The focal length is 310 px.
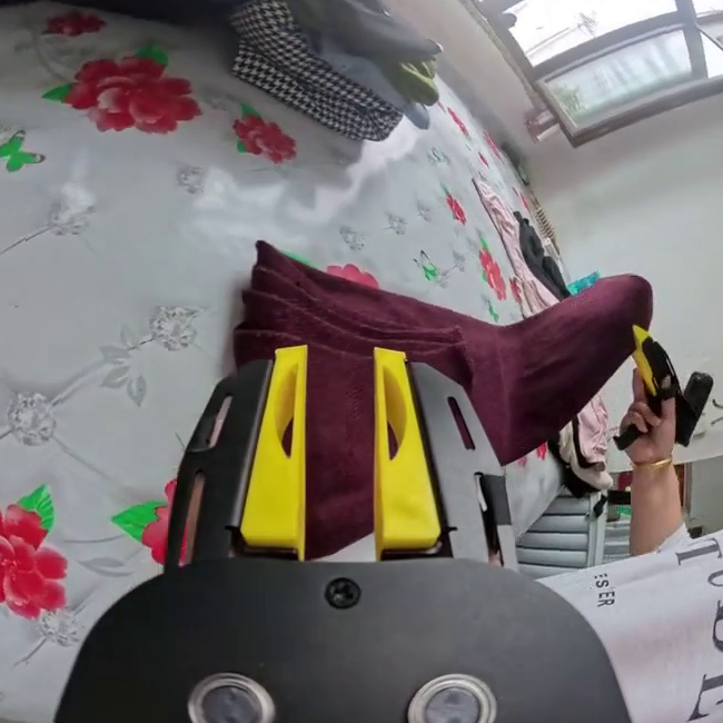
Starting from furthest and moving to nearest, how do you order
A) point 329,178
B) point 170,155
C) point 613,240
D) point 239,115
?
point 613,240 > point 329,178 > point 239,115 > point 170,155

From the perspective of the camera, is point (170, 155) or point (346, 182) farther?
point (346, 182)

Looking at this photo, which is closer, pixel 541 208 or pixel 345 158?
pixel 345 158

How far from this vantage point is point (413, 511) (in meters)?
0.069

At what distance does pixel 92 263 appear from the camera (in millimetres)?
161

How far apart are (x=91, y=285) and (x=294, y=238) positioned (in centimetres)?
19.3

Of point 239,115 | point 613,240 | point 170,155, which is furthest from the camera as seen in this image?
point 613,240

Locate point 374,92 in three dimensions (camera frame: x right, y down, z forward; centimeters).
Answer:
(2.1, -35.8, 32.5)

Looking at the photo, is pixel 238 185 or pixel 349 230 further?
pixel 349 230

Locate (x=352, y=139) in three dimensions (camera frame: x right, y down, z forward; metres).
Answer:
(-0.012, -0.344, 0.413)

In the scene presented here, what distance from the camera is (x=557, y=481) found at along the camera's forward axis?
797mm

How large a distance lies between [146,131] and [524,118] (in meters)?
2.142

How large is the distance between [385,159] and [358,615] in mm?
581

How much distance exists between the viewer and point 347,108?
1.158 ft

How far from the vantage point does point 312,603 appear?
46 millimetres

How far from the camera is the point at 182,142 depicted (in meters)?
0.221

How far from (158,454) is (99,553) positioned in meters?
0.080

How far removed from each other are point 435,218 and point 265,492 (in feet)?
1.914

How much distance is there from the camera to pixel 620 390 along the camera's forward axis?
4.464 feet

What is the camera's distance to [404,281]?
413mm

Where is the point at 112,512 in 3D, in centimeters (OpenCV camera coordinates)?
(-15.4, 9.7, 14.4)

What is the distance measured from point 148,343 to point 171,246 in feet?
0.265

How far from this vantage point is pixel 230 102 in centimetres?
26.7
